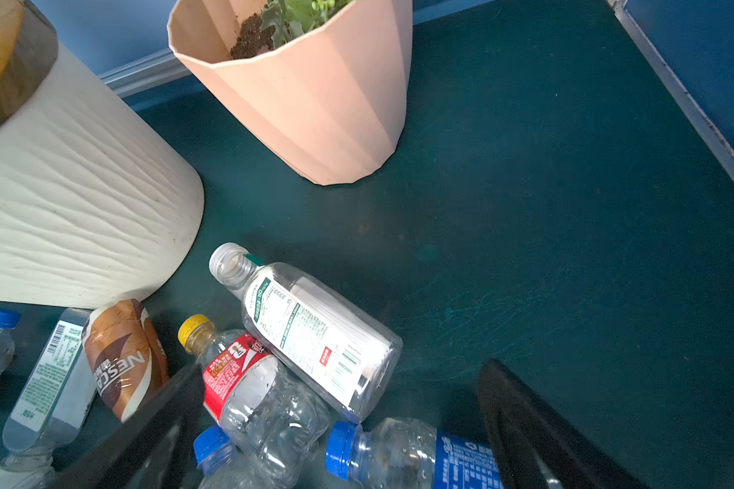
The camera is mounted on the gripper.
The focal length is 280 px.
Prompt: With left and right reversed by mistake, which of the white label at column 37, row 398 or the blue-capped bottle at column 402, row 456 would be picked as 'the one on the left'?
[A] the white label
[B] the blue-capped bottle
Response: B

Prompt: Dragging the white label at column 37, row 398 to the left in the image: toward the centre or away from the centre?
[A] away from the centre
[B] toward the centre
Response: A

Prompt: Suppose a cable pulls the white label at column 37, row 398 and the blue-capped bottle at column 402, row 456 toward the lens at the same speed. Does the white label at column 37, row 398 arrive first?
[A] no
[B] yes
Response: A

